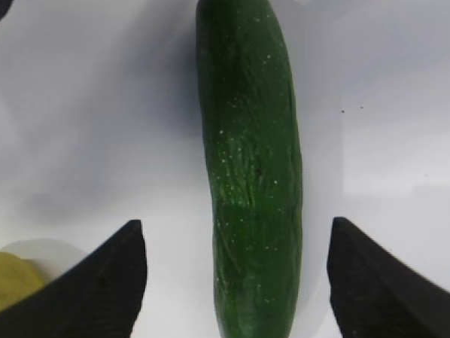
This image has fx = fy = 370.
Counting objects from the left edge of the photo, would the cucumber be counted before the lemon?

No.

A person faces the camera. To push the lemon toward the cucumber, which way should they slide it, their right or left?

Left.

